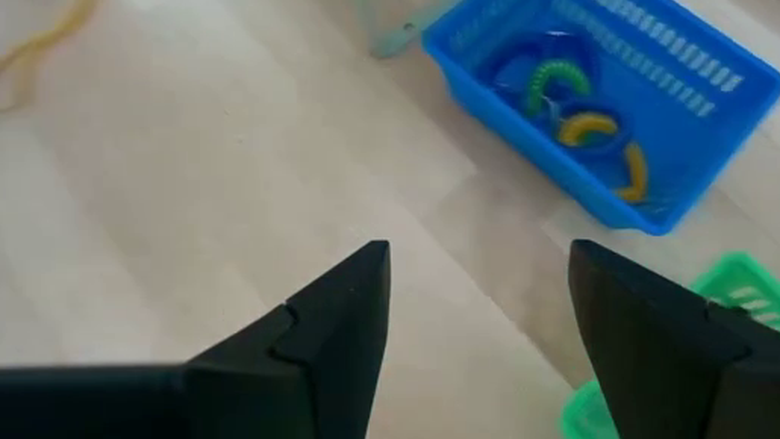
**Question:** Which direction, right or left, would a camera pan that heads toward the green basket near (745,294)?
**Answer:** right

**Question:** In a left-right mirrored copy of this photo, which side shows the blue basket near (609,90), right or left?
**Answer:** left

